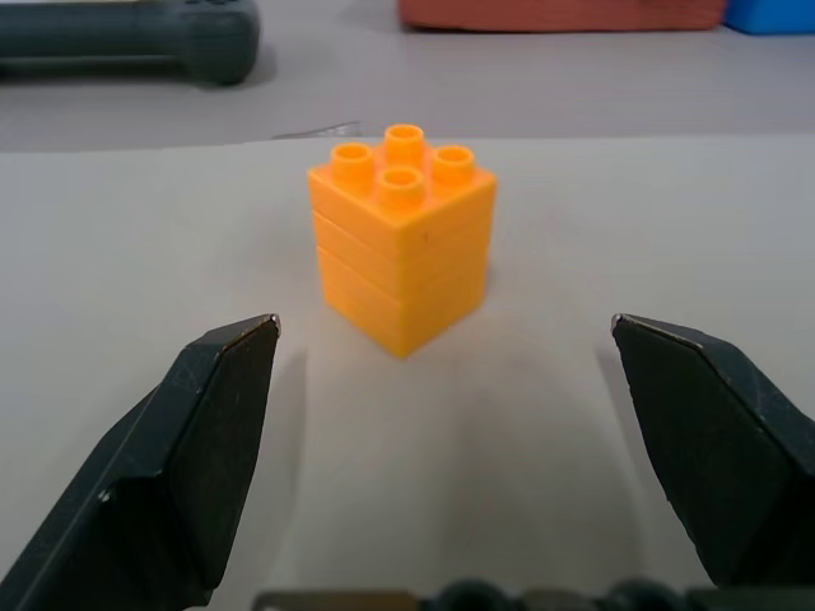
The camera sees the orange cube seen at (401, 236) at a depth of 10cm.
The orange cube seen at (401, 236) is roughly 4cm across.
